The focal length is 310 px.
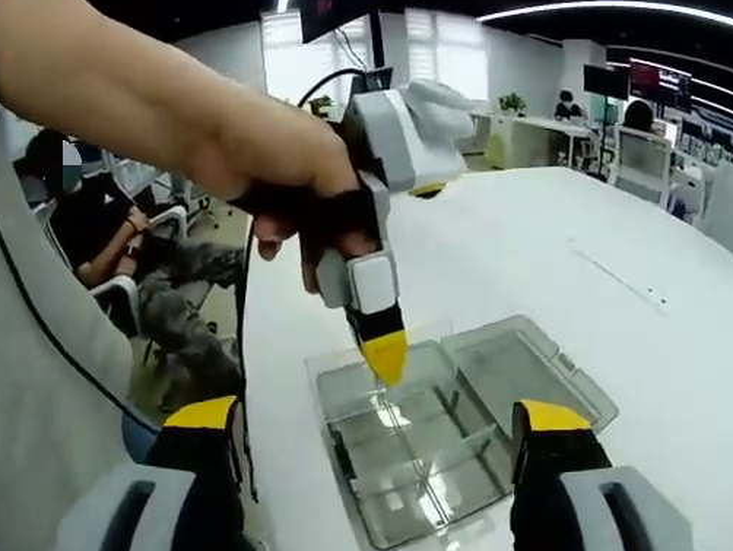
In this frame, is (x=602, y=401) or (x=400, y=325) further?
(x=602, y=401)

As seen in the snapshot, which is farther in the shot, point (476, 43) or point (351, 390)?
point (476, 43)

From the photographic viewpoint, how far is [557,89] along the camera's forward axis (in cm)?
435.4

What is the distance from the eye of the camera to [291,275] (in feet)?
1.602

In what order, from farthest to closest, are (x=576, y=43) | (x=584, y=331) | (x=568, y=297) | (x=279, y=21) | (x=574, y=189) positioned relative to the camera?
(x=576, y=43) > (x=279, y=21) > (x=574, y=189) > (x=568, y=297) > (x=584, y=331)

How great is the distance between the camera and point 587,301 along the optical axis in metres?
0.362

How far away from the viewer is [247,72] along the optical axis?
3.339 metres

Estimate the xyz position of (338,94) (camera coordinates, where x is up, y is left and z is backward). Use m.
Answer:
(2.565, 0.407, -3.818)

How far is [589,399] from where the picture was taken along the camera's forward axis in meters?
0.219

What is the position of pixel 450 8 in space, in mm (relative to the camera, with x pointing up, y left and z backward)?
(4287, -1353, -3412)

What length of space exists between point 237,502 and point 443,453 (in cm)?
16.8

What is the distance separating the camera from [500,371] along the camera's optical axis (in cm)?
26.9

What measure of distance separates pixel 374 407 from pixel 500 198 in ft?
2.130

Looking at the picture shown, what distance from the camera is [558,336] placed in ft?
1.049

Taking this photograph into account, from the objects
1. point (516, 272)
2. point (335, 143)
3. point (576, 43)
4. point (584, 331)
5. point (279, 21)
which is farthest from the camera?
point (576, 43)

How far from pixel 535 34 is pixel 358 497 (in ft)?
21.767

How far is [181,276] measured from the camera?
915 millimetres

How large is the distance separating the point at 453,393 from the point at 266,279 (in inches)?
13.61

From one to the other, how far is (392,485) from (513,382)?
0.484 feet

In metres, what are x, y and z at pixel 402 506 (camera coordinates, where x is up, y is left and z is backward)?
(-0.181, -0.028, -0.190)

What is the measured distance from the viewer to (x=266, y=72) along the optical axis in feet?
11.221

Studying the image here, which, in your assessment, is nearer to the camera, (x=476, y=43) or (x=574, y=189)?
(x=574, y=189)

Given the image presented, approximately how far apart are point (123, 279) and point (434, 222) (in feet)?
2.813
